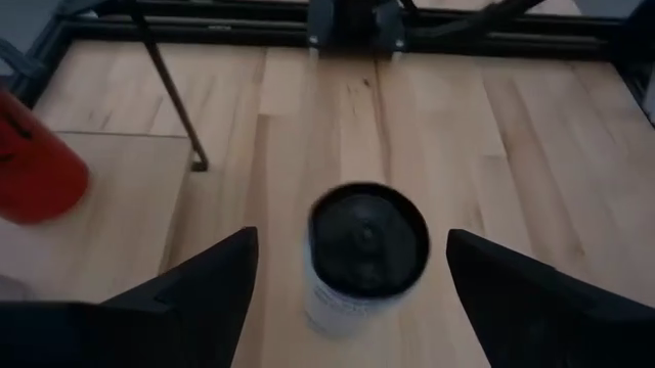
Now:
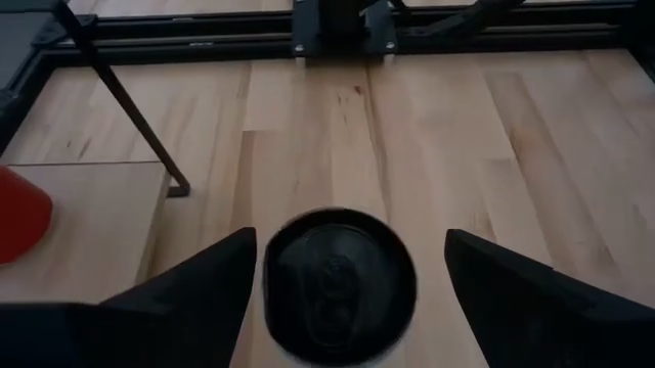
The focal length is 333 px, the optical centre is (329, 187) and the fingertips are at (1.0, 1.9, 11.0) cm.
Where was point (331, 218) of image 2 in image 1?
[362, 189]
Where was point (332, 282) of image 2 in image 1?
[367, 242]
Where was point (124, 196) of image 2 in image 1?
[154, 168]
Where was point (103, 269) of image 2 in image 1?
[136, 233]
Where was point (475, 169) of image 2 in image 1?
[469, 163]
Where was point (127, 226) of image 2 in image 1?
[158, 195]
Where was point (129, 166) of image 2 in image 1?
[159, 139]
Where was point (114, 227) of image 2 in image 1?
[145, 196]
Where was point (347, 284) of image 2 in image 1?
[376, 242]
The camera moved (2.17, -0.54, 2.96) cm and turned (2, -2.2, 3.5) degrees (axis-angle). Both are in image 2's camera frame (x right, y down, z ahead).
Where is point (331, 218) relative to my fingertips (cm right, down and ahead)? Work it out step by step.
Match in image 1: (362, 189)
Lens distortion: small
Without the rotation = (362, 189) rotated by (-2, 2.2, -3.5) degrees = (375, 198)
Disparity in x = 375 - 331 = 44 px
Pixels from centre = 375 - 329 = 46 px
Depth = (focal length * move right - pixels from centre * move ahead) / disparity = (333 * 2.17 - 46 * 2.96) / 44 = (722.61 - 136.16) / 44 = 586.45 / 44 = 13.3 cm
Right of the camera = (x - centre x) * depth / focal length = (331 - 329) * 13.3 / 333 = 0.1 cm
Down from the camera = (y - centre y) * depth / focal length = (218 - 187) * 13.3 / 333 = 1.2 cm
Offset = (right, down, depth) - fingertips = (0.1, 1.2, 13.3) - (1.0, 1.9, 11.0) = (-0.9, -0.7, 2.3) cm
Would closing now pinch that exact spot? no
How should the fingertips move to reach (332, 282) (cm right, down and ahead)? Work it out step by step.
Match in image 1: (367, 242)
Lens distortion: small
Without the rotation = (367, 242) rotated by (-2, 2.2, -3.5) degrees = (384, 251)
Disparity in x = 384 - 332 = 52 px
Pixels from centre = 384 - 329 = 55 px
Depth = (focal length * move right - pixels from centre * move ahead) / disparity = (333 * 2.17 - 55 * 2.96) / 52 = (722.61 - 162.8) / 52 = 559.81 / 52 = 10.8 cm
Right of the camera = (x - centre x) * depth / focal length = (332 - 329) * 10.8 / 333 = 0.1 cm
Down from the camera = (y - centre y) * depth / focal length = (282 - 187) * 10.8 / 333 = 3.1 cm
Offset = (right, down, depth) - fingertips = (0.1, 3.1, 10.8) - (1.0, 1.9, 11.0) = (-0.9, 1.2, -0.2) cm
Would closing now pinch that exact spot? maybe
